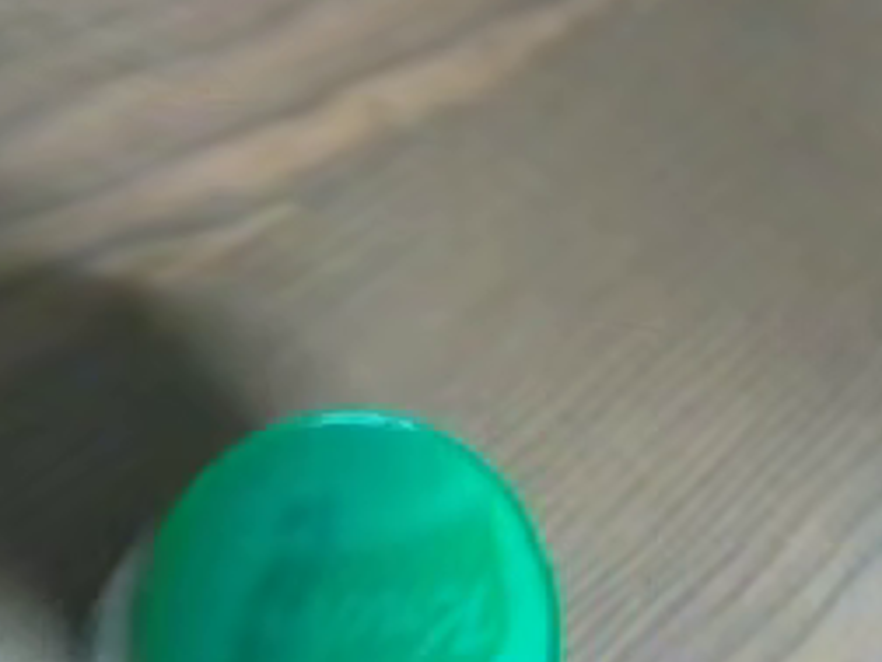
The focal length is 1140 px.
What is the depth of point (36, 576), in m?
0.232
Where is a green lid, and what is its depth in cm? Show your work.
Pixel: (344, 611)
Opposite edges: (131, 630), (558, 630)
Apparent size = 558 - 131 = 427 px
True size ≈ 6.5 cm
Depth = focal length · true size / apparent size = 1140 · 6.5 / 427 = 17.4 cm
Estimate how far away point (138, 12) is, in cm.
29.0
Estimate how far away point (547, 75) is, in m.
0.335
